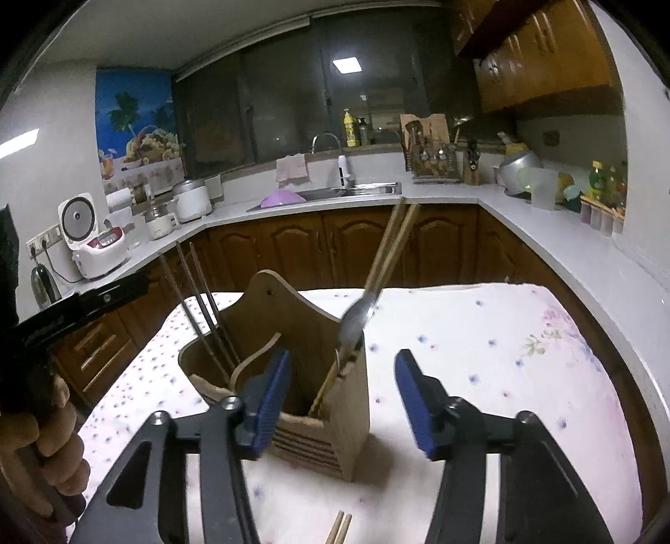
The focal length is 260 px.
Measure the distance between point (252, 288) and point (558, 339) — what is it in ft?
1.354

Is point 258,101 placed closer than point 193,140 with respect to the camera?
Yes

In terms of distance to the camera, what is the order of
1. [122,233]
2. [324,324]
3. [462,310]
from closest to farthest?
[324,324]
[462,310]
[122,233]

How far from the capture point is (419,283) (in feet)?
4.017

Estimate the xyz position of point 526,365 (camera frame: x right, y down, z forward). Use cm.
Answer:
(24.7, 10.4, 26.6)

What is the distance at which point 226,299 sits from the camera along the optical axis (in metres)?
0.534

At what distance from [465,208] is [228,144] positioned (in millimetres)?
1839

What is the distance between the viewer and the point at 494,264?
84.9 cm

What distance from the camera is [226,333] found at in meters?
0.225

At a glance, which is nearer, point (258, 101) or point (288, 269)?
point (288, 269)

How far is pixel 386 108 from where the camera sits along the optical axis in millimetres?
1404

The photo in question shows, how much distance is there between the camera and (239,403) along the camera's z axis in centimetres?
7.5

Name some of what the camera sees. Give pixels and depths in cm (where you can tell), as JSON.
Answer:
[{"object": "stray chopsticks", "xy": [338, 528]}, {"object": "wooden holder", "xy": [318, 423], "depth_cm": 14.5}]

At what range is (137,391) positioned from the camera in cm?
30.6

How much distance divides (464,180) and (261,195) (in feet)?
4.494

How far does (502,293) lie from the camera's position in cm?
39.1

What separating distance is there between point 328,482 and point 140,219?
1840 mm

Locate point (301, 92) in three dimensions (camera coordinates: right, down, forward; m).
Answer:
(-0.283, -1.412, 1.463)
